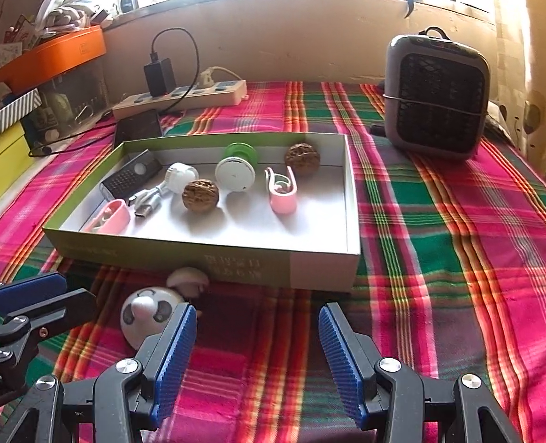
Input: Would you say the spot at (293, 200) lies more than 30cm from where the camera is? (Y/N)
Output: N
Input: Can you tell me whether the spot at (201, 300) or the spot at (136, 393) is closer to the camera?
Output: the spot at (136, 393)
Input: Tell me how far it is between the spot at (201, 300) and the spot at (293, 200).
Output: 10.2cm
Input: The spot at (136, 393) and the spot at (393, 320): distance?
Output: 14.1cm
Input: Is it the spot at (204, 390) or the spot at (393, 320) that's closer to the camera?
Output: the spot at (204, 390)
